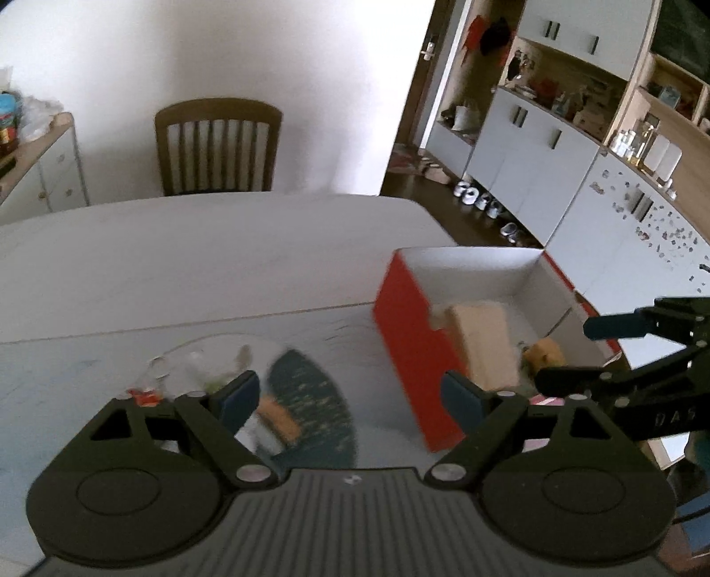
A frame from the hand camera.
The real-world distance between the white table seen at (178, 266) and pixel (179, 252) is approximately 0.03 m.
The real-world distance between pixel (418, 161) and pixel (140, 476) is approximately 3.07 m.
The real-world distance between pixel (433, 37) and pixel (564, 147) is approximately 1.60 m.
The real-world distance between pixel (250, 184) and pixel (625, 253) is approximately 1.88 m.
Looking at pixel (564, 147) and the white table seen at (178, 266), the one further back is pixel (564, 147).
